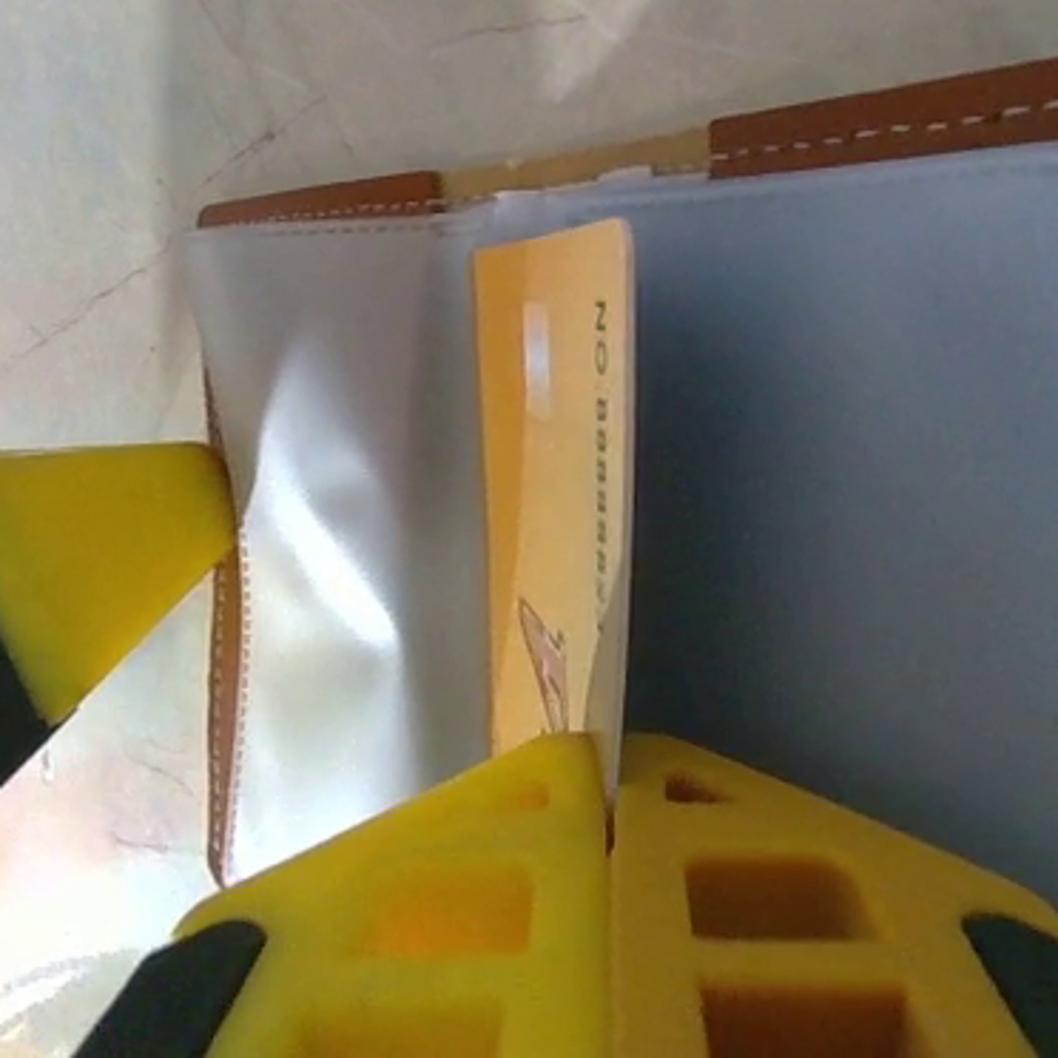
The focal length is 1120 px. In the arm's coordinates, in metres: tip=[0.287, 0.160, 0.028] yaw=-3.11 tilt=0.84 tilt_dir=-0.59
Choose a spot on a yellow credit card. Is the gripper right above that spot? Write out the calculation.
Yellow credit card: pixel (556, 465)
Spot straight below the gripper: (705, 759)
Gap right in the image ≈ -0.008 m
Gap up in the image ≈ 0.027 m
Image right, in the arm's axes = (cos(yaw), sin(yaw)) = (cos(-3.11), sin(-3.11)) = (-1.000, -0.032)
Image up, in the arm's axes = (-sin(yaw), cos(yaw)) = (0.032, -1.000)
Move = gap right × image right + gap up × image up = -0.008 × (-1.000, -0.032) + 0.027 × (0.032, -1.000) = (0.009, -0.027) m
New position = tip + move = (0.287, 0.160) + (0.009, -0.027) = (0.296, 0.133) m
Length of the move = √(0.009² + (-0.027)²) = 0.028 m
Lined up (within 0.02 m)? 0.028 ≥ 0.02, so no
